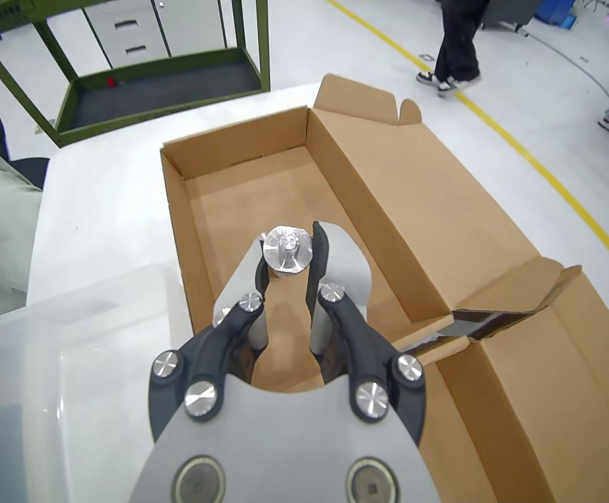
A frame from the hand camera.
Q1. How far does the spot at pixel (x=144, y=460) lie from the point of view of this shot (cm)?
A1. Around 20.1cm

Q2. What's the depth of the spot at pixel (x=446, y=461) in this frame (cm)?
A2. Around 19.6cm

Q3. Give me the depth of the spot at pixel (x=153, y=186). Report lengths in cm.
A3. Around 34.8cm

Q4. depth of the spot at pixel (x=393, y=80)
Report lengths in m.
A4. Around 1.537m

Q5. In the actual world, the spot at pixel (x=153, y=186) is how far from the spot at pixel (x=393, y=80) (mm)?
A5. Around 1821mm

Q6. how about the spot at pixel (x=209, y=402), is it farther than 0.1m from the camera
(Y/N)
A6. N

